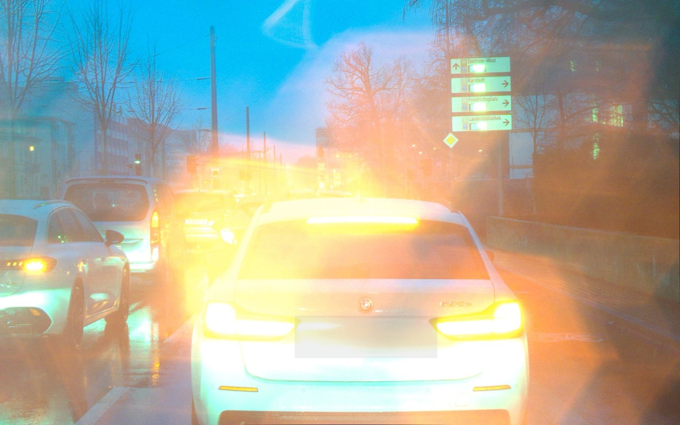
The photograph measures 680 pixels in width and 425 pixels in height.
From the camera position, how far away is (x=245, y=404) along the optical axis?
5.86m

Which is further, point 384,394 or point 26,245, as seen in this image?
point 26,245

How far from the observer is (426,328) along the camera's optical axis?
19.4 feet

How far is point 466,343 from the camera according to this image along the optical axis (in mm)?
5903

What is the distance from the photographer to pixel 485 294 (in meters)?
5.93

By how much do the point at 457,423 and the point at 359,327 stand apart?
26.0 inches

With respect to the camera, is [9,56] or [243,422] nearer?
[243,422]

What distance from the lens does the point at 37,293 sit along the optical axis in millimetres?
10577

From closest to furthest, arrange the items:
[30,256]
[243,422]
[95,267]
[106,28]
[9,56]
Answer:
[243,422] → [30,256] → [95,267] → [9,56] → [106,28]

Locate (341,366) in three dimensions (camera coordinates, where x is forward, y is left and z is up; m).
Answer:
(5.88, -0.02, -0.76)

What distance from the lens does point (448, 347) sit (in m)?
5.91

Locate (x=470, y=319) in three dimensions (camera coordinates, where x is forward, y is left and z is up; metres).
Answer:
(5.90, -0.65, -0.54)

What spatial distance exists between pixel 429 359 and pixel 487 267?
21.0 inches

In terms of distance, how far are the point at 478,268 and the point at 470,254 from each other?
97 mm

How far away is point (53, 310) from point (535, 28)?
2690 cm

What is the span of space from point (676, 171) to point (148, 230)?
8.57 meters

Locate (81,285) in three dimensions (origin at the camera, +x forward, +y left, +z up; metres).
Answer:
(10.76, 2.27, -0.68)

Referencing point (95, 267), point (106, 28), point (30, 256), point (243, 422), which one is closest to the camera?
point (243, 422)

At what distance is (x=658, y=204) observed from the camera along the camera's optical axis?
20.6 metres

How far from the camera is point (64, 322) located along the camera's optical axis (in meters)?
10.7

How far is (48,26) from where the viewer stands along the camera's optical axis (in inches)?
967

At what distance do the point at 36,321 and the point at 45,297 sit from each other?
9.2 inches

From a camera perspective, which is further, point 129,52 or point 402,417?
point 129,52
